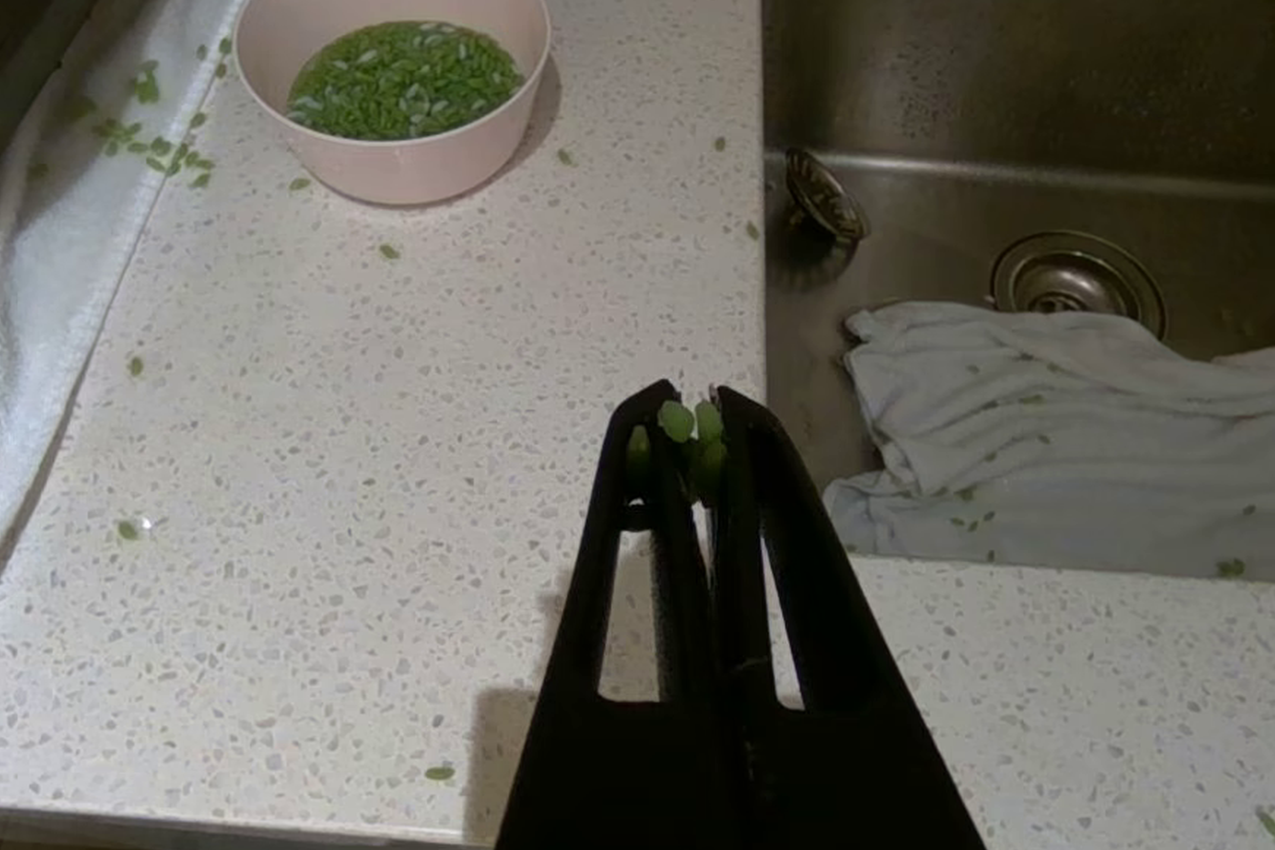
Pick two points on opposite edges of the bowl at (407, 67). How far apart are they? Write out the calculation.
Physical size ~ 12.5 cm
Endpoints: (240, 20), (533, 103)
Size in pixels = sqrt((533 - 240)**2 + (103 - 20)**2) = 305 px
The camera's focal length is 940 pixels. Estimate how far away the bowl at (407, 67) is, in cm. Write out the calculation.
Distance from the camera = focal length * physical size / size in pixels = 940 * 12.5 / 305 = 38.5 cm
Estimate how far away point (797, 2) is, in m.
0.585
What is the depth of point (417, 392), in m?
0.351
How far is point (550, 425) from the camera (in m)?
0.345
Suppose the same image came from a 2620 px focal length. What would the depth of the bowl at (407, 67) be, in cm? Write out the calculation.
Distance from the camera = focal length * physical size / size in pixels = 2620 * 12.5 / 305 = 107.4 cm
